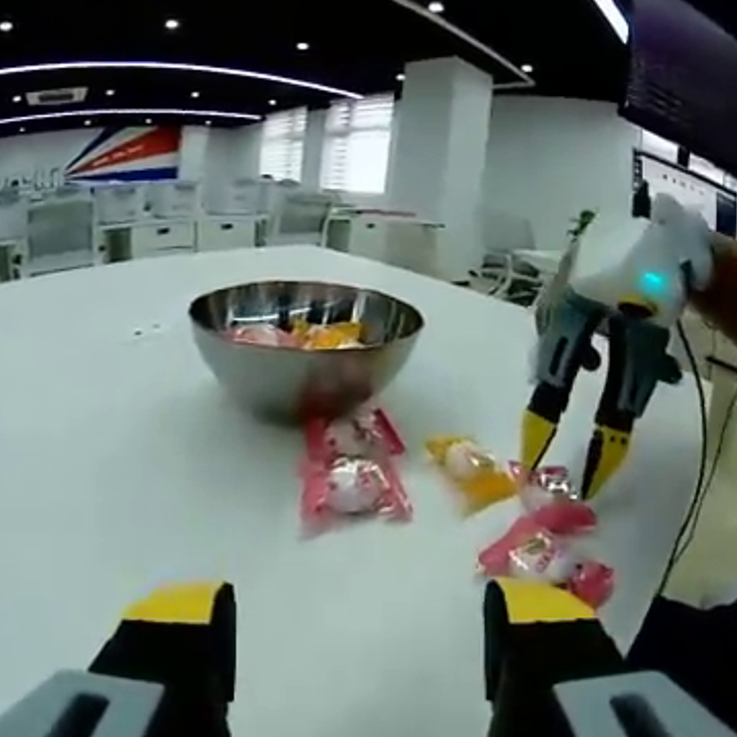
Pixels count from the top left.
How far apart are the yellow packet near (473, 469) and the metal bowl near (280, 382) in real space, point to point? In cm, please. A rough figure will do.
about 15 cm

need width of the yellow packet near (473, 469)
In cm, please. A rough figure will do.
about 4 cm

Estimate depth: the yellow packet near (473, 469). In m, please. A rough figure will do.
about 0.30 m

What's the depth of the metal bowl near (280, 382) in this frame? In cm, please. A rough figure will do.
about 30 cm

